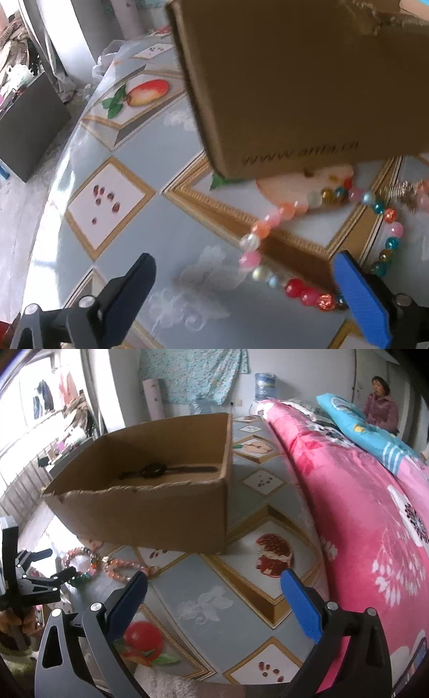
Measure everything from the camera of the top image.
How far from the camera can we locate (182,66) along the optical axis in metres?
0.083

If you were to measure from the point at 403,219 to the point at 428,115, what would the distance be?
0.073 m

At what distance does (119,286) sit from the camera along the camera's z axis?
0.255 feet

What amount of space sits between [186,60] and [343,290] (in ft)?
0.394

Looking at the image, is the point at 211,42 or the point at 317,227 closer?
the point at 211,42

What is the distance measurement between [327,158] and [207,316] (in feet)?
0.386

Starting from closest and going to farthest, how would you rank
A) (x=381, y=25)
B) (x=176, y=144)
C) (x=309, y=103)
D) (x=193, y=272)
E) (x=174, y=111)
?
1. (x=381, y=25)
2. (x=309, y=103)
3. (x=193, y=272)
4. (x=176, y=144)
5. (x=174, y=111)

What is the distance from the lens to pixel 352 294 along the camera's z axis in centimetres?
7.2

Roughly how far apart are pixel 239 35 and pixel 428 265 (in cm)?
16.1

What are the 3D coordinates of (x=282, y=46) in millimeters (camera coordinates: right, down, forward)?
(24, -49, 74)

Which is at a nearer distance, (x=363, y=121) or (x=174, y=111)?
(x=363, y=121)

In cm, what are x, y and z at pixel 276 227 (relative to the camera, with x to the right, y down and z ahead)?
(3.5, 3.0, 12.3)

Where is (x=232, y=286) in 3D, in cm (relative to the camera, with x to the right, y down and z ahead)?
(0.8, 5.8, 10.8)

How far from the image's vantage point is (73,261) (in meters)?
0.133

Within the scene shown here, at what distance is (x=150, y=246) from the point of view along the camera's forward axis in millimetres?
131

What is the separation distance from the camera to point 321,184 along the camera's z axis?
0.133 metres

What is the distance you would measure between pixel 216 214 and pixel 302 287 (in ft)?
0.216

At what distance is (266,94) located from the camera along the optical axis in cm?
9.3

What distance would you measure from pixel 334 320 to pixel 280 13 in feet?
0.452

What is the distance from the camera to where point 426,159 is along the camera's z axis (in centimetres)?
12.5

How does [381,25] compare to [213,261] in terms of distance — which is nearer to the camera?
[381,25]

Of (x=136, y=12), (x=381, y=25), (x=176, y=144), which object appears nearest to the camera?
(x=381, y=25)

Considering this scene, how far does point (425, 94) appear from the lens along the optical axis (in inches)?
3.22
